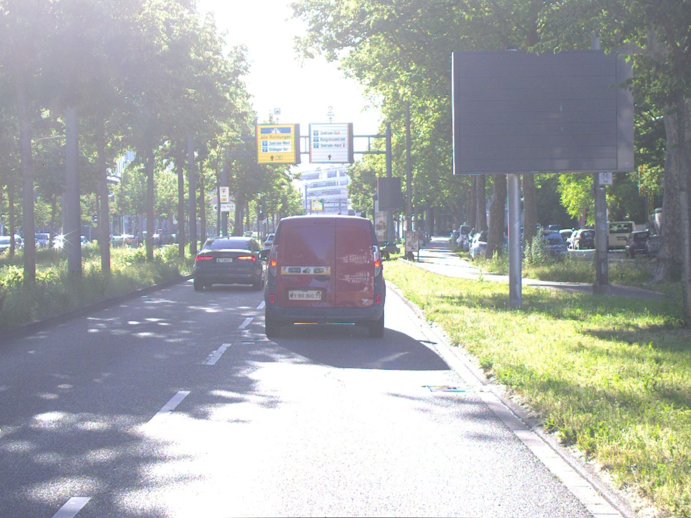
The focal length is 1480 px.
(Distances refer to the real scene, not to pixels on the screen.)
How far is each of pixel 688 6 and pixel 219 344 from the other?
762cm

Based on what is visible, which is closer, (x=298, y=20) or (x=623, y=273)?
(x=623, y=273)

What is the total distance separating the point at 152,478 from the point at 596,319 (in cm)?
1440

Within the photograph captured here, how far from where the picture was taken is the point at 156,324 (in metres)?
24.0

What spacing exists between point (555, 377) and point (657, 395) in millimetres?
1644

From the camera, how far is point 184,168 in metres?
59.2

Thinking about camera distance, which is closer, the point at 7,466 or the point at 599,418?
the point at 7,466

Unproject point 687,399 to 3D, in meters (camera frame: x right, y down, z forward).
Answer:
(2.93, 1.19, 12.68)

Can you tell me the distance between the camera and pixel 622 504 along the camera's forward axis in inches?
334

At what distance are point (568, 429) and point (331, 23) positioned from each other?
36532 mm

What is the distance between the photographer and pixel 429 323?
24.8 meters

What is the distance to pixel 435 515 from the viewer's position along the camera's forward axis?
26.9 ft

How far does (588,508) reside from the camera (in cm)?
838

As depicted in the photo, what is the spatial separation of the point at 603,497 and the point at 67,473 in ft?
11.1

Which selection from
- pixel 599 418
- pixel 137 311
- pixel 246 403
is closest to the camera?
pixel 599 418

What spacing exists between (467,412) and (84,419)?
11.0 feet

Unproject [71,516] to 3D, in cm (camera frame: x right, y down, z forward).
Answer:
(-149, 139, 805)

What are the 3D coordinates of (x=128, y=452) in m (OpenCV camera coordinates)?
(-1.52, 1.35, 10.38)

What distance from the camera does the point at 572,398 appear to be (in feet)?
42.3

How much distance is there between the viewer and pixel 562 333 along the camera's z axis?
19.7 m

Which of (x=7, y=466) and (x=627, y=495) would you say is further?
(x=7, y=466)

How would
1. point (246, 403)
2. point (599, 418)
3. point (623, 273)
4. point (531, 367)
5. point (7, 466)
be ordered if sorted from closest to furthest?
1. point (7, 466)
2. point (599, 418)
3. point (246, 403)
4. point (531, 367)
5. point (623, 273)

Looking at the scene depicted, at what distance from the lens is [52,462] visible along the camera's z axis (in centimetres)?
995
